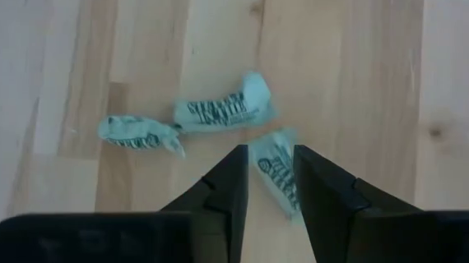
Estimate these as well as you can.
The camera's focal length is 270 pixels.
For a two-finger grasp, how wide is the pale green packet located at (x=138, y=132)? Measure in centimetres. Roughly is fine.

Roughly 2 cm.

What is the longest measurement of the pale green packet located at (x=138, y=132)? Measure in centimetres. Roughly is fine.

Roughly 4 cm.

